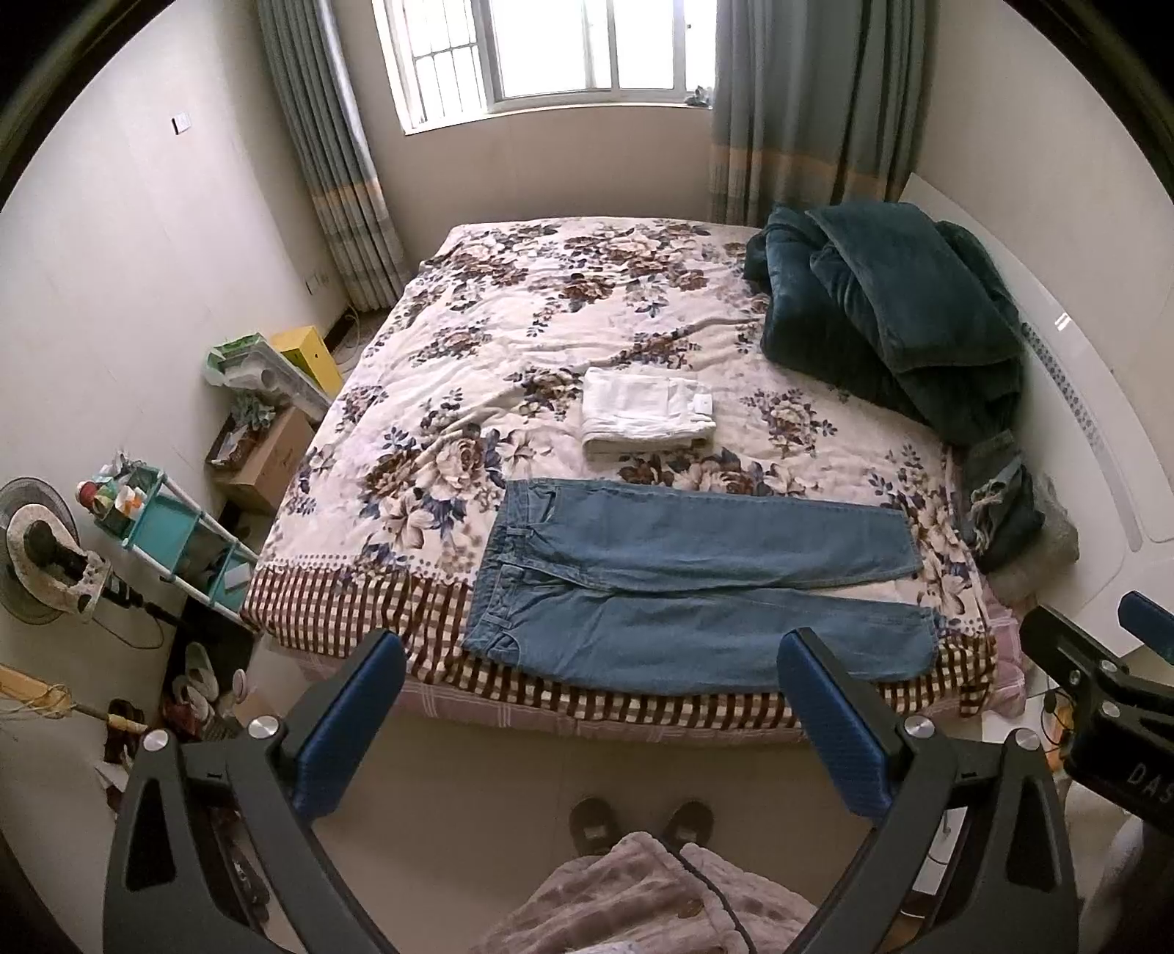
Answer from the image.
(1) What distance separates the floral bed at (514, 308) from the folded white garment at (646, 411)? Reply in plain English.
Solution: Around 59.5 cm, point to point.
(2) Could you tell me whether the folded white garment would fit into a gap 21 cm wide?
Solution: no
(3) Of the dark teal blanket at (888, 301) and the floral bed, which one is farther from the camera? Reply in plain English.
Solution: The floral bed sits farther back.
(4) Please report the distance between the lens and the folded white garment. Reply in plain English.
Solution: The depth is 95.1 cm.
